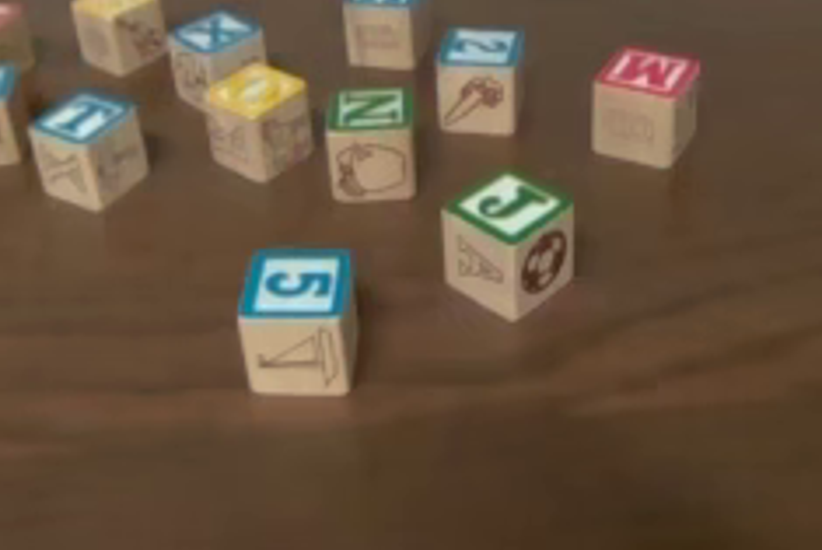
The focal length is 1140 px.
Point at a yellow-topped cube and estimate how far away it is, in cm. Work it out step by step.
Pixel: (257, 103)
Edge pixels: (251, 69), (267, 180)
Span in the image = √((267 - 251)² + (180 - 69)²) = 112 px
Actual span ≈ 4.2 cm
Depth = focal length · actual span / span in the image = 1140 · 4.2 / 112 = 42.8 cm
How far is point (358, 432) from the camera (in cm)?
31.8
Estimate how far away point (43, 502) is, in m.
0.309
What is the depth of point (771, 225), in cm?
37.5
